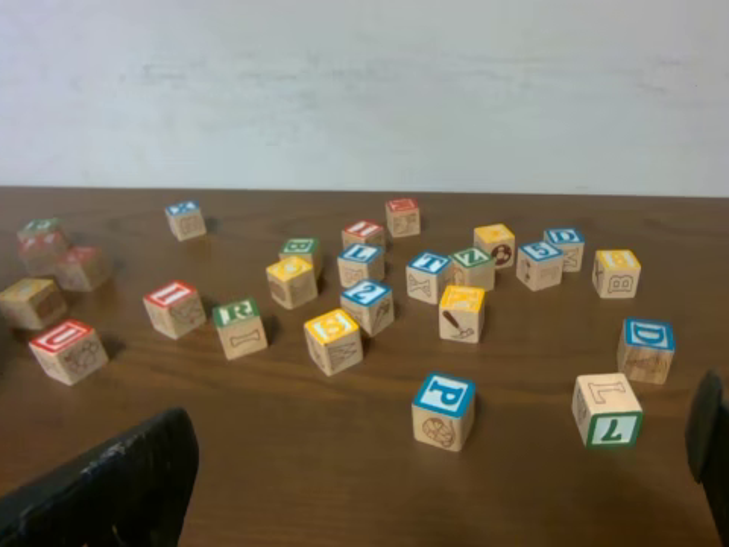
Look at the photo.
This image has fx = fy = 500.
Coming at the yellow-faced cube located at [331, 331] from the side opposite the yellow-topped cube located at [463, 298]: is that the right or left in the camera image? left
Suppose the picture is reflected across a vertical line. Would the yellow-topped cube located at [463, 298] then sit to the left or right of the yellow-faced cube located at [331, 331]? left
